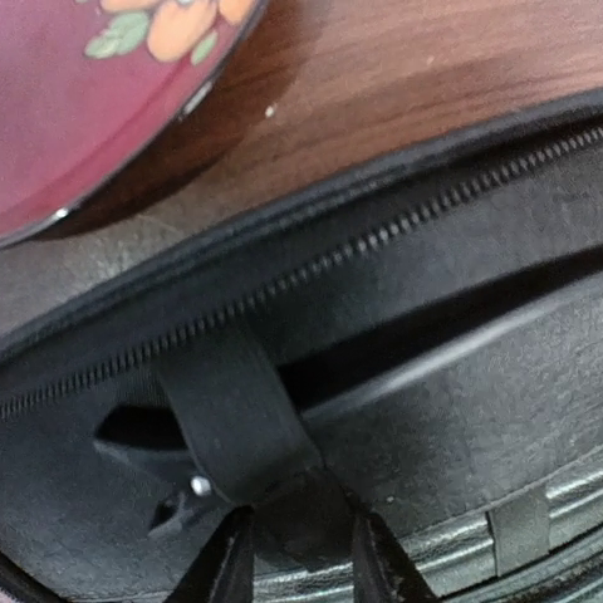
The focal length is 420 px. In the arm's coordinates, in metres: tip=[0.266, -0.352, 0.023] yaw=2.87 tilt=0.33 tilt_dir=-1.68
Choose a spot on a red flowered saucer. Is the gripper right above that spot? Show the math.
Red flowered saucer: at (24, 101)
Going straight down, the gripper lands at: (303, 530)
Error right in the picture ≈ -0.079 m
Error up in the picture ≈ 0.112 m
Picture right, in the arm's axes = (cos(yaw), sin(yaw)) = (cos(2.87), sin(2.87)) = (-0.963, 0.268)
Picture up, in the arm's axes = (-sin(yaw), cos(yaw)) = (-0.268, -0.963)
Move = error right × picture right + error up × picture up = -0.079 × (-0.963, 0.268) + 0.112 × (-0.268, -0.963) = (0.046, -0.129) m
Goal = tip + move = (0.266, -0.352) + (0.046, -0.129) = (0.312, -0.481) m
Distance to move = √(0.046² + (-0.129)²) = 0.137 m
Lined up (within 0.02 m)? 0.137 ≥ 0.02, so no
